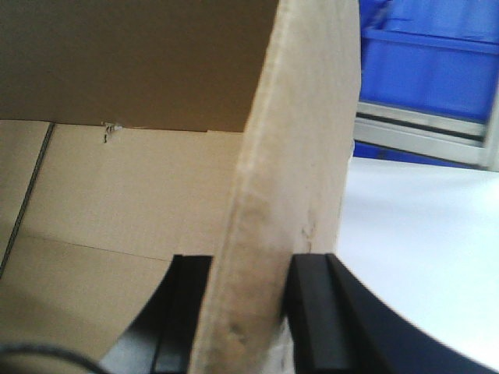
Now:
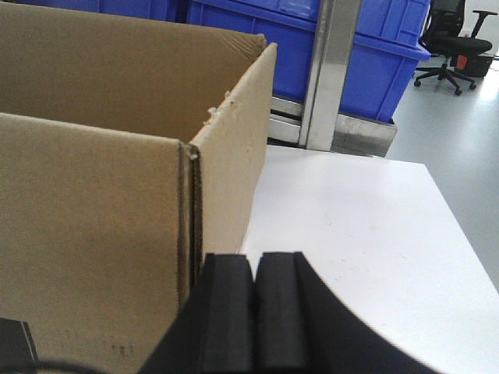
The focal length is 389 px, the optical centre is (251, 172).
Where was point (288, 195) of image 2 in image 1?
[394, 223]
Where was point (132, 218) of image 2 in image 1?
hidden
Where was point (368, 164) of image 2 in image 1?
[474, 180]
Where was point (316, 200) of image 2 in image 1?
[422, 227]
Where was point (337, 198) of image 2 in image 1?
[444, 223]
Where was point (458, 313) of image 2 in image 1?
out of view
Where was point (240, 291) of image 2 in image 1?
on the gripper
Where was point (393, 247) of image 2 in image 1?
out of view
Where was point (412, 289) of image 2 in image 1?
out of view
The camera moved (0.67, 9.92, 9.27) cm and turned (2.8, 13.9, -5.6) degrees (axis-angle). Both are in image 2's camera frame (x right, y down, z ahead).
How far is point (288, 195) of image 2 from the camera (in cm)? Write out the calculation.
Same point in image 1: (394, 223)
Lens distortion: small
With the camera's turn undone = (394, 223) rotated by (-2.8, -13.9, 5.6) degrees = (288, 248)
Parallax in y = 248 − 195 = 53 px
Pixels from centre = 248 − 172 = 76 px
Depth = (focal length × move down − pixels from centre × move ahead) / parallax = (389 × 9.92 − 76 × 9.27) / 53 = (3858.88 − 704.52) / 53 = 3154.36 / 53 = 59.5 cm
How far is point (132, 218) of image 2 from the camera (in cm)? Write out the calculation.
Same point in image 1: hidden, so can't triangulate
Depth by eye ≈ 18.0 cm
